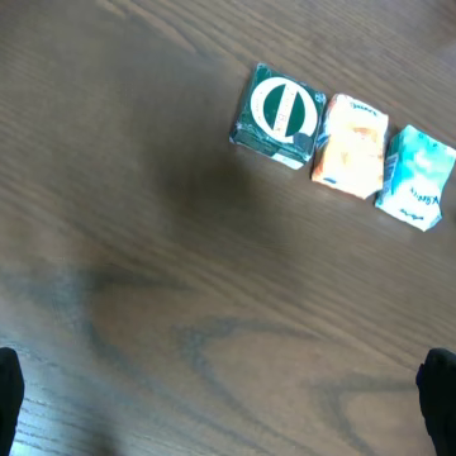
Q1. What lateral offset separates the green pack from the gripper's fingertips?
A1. Right: 1.8 inches.

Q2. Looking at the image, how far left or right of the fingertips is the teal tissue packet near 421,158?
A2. Right: 6.5 inches.

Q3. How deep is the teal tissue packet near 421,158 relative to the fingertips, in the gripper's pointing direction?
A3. 10.0 inches.

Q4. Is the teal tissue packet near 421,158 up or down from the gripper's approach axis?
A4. Down.

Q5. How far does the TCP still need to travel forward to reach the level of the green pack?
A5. 9.5 inches.

